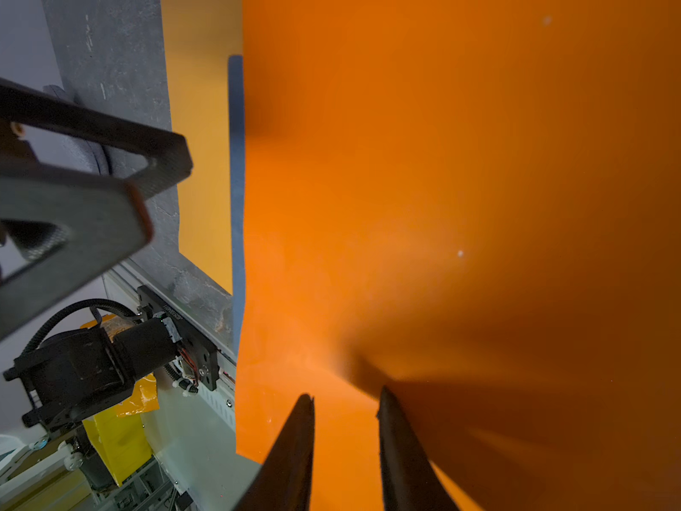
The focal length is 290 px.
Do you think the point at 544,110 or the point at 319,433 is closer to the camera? the point at 544,110
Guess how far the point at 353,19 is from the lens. 6.1 cm
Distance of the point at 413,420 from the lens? 8.8 cm
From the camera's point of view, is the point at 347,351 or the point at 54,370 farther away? the point at 54,370
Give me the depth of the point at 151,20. 24.7 cm
